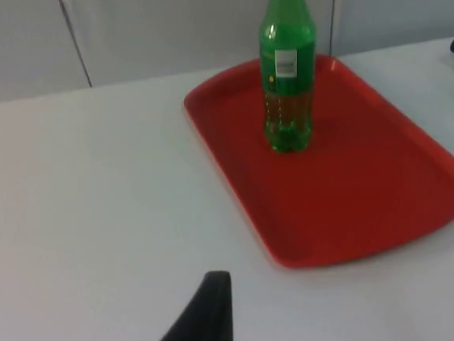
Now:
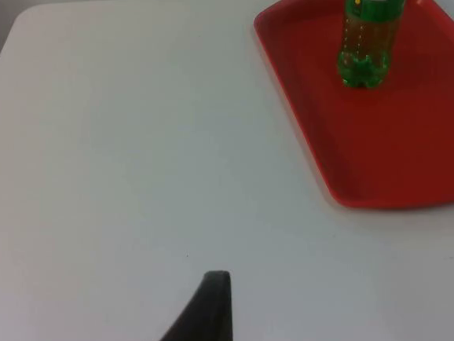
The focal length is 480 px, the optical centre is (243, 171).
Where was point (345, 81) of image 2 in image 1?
[274, 147]
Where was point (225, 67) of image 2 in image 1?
[160, 148]
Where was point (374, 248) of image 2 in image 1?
[319, 306]
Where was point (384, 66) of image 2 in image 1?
[307, 131]
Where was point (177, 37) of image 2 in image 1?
[111, 125]
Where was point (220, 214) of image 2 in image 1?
[168, 295]
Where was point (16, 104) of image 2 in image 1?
out of view
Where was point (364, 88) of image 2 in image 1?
[293, 152]
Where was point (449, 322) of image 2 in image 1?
out of view
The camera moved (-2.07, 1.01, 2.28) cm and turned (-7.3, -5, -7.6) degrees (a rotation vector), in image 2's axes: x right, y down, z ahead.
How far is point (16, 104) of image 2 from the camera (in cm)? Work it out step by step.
Match in image 1: out of view, so can't triangulate
Depth by eye ≈ 59.1 cm
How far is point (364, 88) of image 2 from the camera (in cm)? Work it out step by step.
Match in image 1: (293, 152)
Lens distortion: small
Corrected for the turn = (293, 152) rotated by (7.3, 5, 7.6) degrees = (343, 99)
Shift in x = 343 − 364 = -21 px
Pixels from centre = 343 − 243 = 100 px
Depth = (focal length × move right − pixels from centre × move ahead) ÷ shift = (480 × (-2.07) − 100 × 2.28) ÷ (-21) = (-993.6 − 228) ÷ (-21) = -1221.6 ÷ (-21) = 58.2 cm
